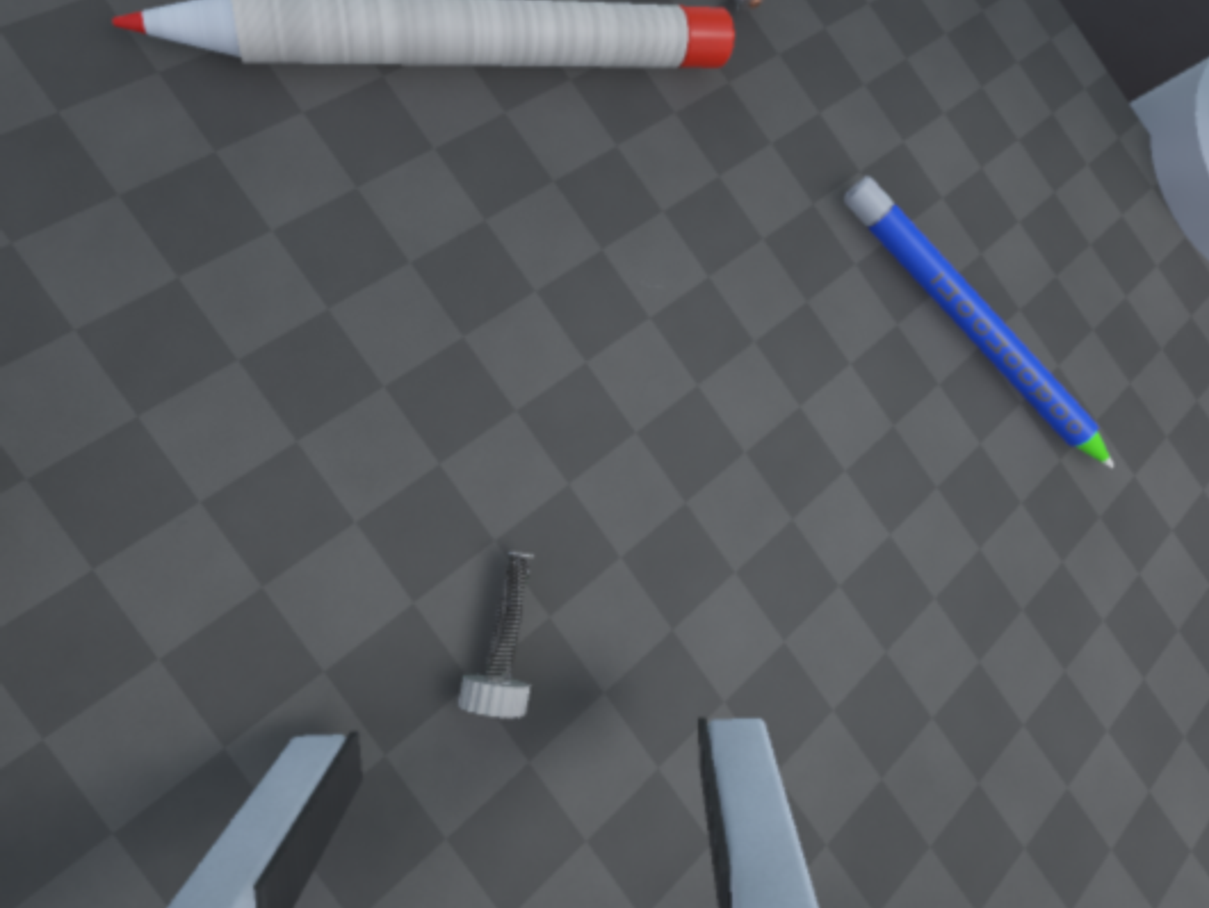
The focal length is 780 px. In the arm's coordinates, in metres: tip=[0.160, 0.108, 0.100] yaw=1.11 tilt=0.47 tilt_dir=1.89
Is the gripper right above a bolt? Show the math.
Bolt: at (496, 683)
Spot straight below the gripper: (508, 722)
Error right in the image ≈ -0.004 m
Error up in the image ≈ 0.011 m
Image right, in the arm's axes = (cos(yaw), sin(yaw)) = (cos(1.11), sin(1.11)) = (0.445, 0.896)
Image up, in the arm's axes = (-sin(yaw), cos(yaw)) = (-0.896, 0.445)
Move = error right * image right + error up * image up = -0.004 * (0.445, 0.896) + 0.011 * (-0.896, 0.445) = (-0.012, 0.001) m
Goal = tip + move = (0.160, 0.108) + (-0.012, 0.001) = (0.148, 0.109) m
Length of the move = sqrt((-0.012)^2 + 0.001^2) = 0.012 m
Lined up (within 0.02 m)? 0.012 < 0.02, so yes
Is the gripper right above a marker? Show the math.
Marker: at (441, 30)
Spot straight below the gripper: (508, 722)
Error right in the image ≈ -0.018 m
Error up in the image ≈ 0.161 m
Image right, in the arm's axes = (cos(yaw), sin(yaw)) = (cos(1.11), sin(1.11)) = (0.445, 0.896)
Image up, in the arm's axes = (-sin(yaw), cos(yaw)) = (-0.896, 0.445)
Move = error right * image right + error up * image up = -0.018 * (0.445, 0.896) + 0.161 * (-0.896, 0.445) = (-0.152, 0.056) m
Goal = tip + move = (0.160, 0.108) + (-0.152, 0.056) = (0.008, 0.164) m
Length of the move = sqrt((-0.152)^2 + 0.056^2) = 0.162 m
Lined up (within 0.02 m)? 0.162 >= 0.02, so no
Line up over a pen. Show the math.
Pen: at (975, 318)
Spot straight below the gripper: (508, 722)
Error right in the image ≈ 0.138 m
Error up in the image ≈ 0.100 m
Image right, in the arm's axes = (cos(yaw), sin(yaw)) = (cos(1.11), sin(1.11)) = (0.445, 0.896)
Image up, in the arm's axes = (-sin(yaw), cos(yaw)) = (-0.896, 0.445)
Move = error right * image right + error up * image up = 0.138 * (0.445, 0.896) + 0.100 * (-0.896, 0.445) = (-0.028, 0.168) m
Goal = tip + move = (0.160, 0.108) + (-0.028, 0.168) = (0.132, 0.276) m
Length of the move = sqrt((-0.028)^2 + 0.168^2) = 0.170 m
Lined up already (within 0.02 m)? 0.170 >= 0.02, so no
